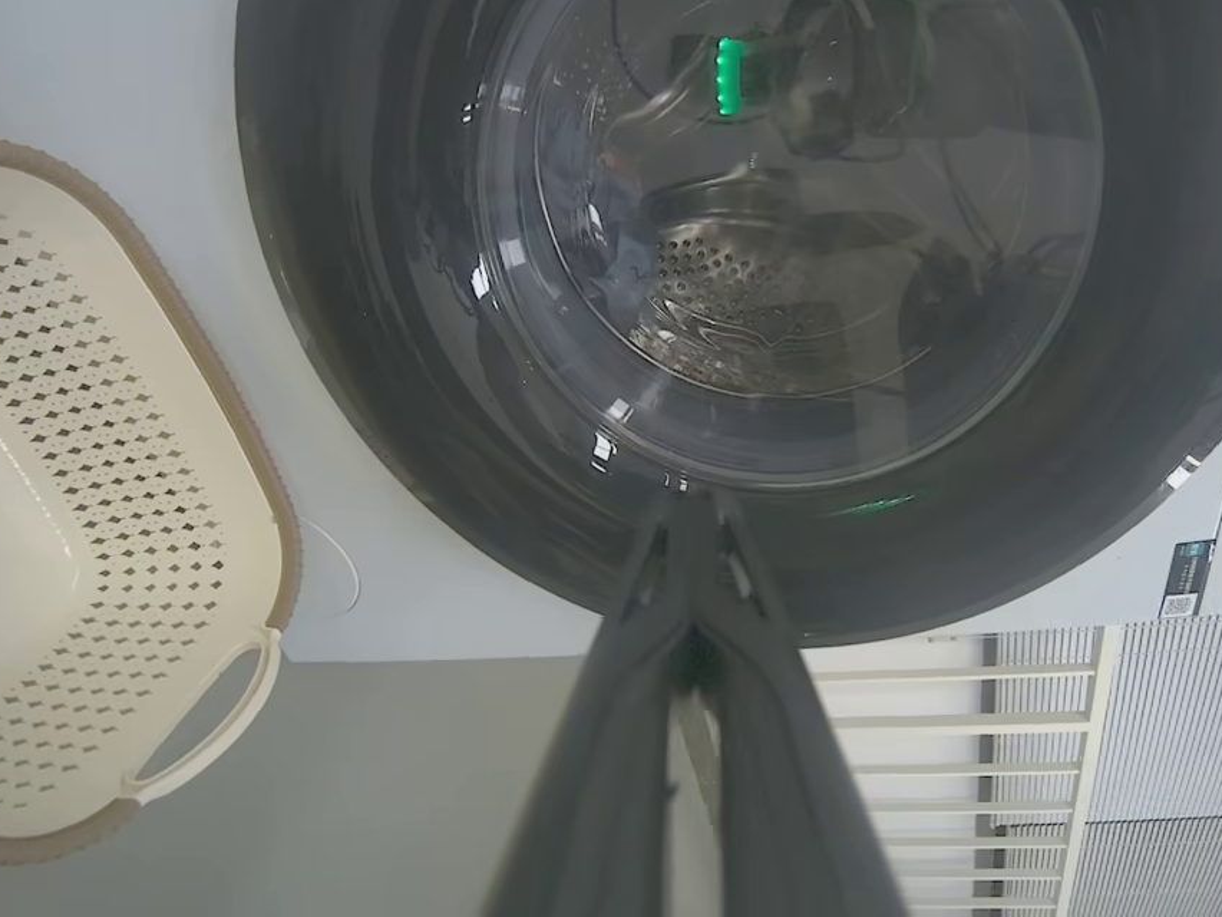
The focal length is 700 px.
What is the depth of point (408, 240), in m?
0.32
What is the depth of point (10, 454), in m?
0.38
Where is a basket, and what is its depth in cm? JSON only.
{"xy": [46, 531], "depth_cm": 39.4}
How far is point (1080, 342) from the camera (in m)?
0.32
